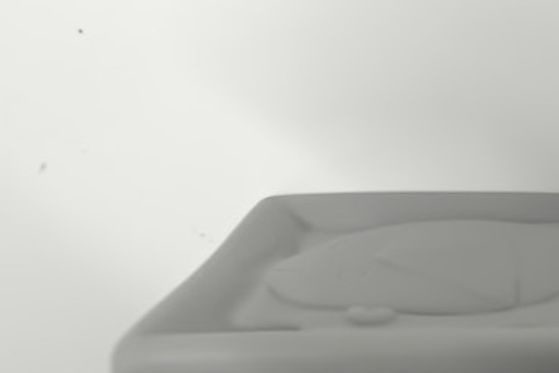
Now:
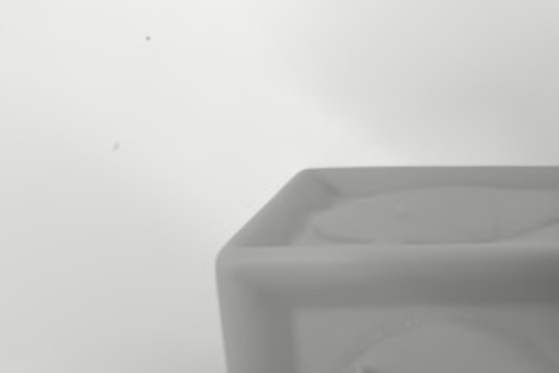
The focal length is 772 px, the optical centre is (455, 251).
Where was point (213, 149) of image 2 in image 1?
[160, 171]
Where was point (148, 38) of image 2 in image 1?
[77, 33]
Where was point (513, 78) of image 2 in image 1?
[538, 87]
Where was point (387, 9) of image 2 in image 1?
out of view
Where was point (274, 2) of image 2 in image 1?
out of view
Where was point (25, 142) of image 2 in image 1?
out of view
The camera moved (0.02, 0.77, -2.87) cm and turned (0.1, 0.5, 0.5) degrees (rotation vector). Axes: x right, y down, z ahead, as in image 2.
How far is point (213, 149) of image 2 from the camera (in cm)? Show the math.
In image 1: (160, 171)
Lens distortion: small
Corrected for the turn = (160, 171) rotated by (-0.1, -0.5, -0.5) degrees = (152, 175)
Shift in x = 152 - 213 = -61 px
Pixels from centre = 152 - 455 = -303 px
Depth = (focal length * move right - pixels from centre * move ahead) / shift = (772 * 0.02 - (-303) * (-2.87)) / (-61) = (15.44 - 869.61) / (-61) = -854.17 / (-61) = 14.0 cm
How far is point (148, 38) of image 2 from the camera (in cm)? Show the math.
In image 1: (77, 33)
Lens distortion: small
Corrected for the turn = (77, 33) rotated by (-0.1, -0.5, -0.5) degrees = (67, 37)
Shift in x = 67 - 148 = -81 px
Pixels from centre = 67 - 455 = -388 px
Depth = (focal length * move right - pixels from centre * move ahead) / shift = (772 * 0.02 - (-388) * (-2.87)) / (-81) = (15.44 - 1113.56) / (-81) = -1098.12 / (-81) = 13.6 cm
